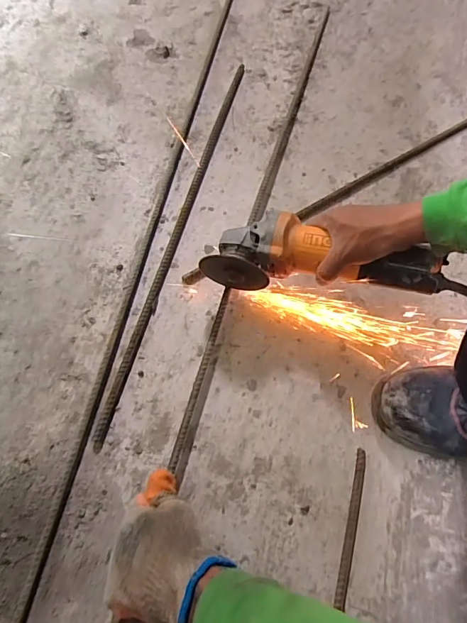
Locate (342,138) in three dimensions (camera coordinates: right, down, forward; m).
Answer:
(0.185, -0.294, 0.711)

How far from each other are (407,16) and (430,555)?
0.956 m

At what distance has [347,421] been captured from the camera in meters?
0.519

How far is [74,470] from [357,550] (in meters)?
0.325

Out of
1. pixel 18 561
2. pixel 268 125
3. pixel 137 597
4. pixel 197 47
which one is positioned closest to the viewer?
pixel 137 597

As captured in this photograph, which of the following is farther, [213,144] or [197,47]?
[197,47]

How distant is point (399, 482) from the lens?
19.35 inches

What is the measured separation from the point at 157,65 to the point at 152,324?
509mm

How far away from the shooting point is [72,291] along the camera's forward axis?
572 millimetres

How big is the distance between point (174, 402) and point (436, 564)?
0.342 meters

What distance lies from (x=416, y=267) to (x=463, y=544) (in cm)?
31.3

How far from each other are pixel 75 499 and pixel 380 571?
1.127 ft

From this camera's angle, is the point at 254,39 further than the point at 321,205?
Yes

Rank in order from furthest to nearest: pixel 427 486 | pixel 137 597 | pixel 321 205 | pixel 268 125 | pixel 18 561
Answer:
1. pixel 268 125
2. pixel 321 205
3. pixel 427 486
4. pixel 18 561
5. pixel 137 597

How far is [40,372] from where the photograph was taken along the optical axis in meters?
0.524

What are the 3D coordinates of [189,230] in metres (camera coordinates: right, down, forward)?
(-0.066, -0.121, 0.628)

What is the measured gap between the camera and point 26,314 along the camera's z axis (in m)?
0.556

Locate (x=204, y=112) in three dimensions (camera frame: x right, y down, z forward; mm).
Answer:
(-51, -343, 723)

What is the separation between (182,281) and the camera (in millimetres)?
583

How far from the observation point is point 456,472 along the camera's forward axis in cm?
49.6

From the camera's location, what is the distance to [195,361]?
1.783ft

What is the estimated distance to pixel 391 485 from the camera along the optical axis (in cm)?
48.9

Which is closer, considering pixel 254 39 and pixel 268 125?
pixel 268 125
